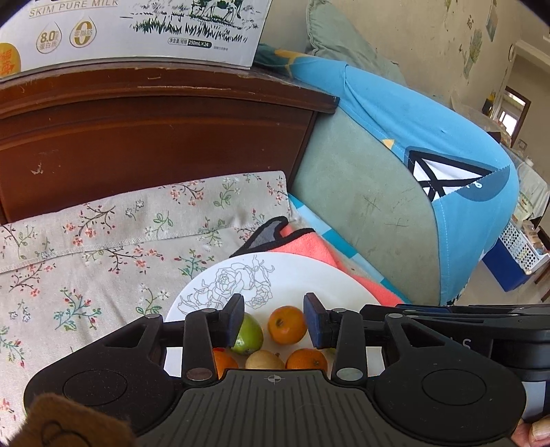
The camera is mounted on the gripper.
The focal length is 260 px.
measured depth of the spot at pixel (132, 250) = 239 mm
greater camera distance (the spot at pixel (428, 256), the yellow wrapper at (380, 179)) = No yellow wrapper in this image
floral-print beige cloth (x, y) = (103, 248)
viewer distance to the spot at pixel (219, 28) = 230 mm
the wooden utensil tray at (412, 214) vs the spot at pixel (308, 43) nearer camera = Not in this picture
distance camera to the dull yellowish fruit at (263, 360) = 162 mm
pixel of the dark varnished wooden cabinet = (155, 131)
